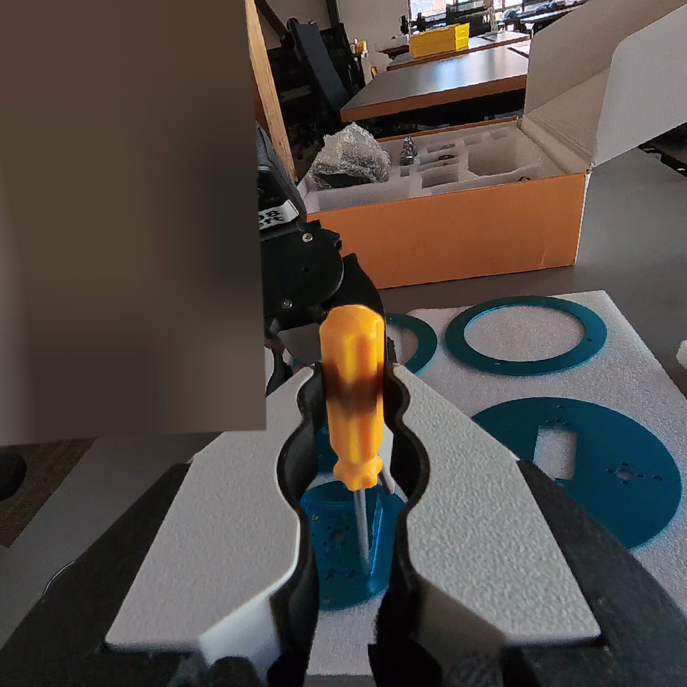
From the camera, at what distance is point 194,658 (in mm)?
58

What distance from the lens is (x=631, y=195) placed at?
0.598m

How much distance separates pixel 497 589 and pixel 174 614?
0.046m

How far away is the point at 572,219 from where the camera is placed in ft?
1.468

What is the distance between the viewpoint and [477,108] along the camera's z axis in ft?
4.800

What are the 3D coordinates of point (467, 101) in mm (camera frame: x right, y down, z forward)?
(359, -667, 1456)

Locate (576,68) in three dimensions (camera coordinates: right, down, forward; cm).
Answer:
(30.6, -34.9, 66.8)

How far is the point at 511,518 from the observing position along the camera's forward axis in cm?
7.7

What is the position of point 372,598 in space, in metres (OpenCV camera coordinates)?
(0.014, 0.121, 0.207)

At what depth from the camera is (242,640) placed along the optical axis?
0.202 feet

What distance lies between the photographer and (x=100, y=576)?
6.9 cm

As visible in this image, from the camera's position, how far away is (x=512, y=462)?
9.1cm

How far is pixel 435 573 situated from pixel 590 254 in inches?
19.26

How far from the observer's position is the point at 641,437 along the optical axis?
0.258 metres
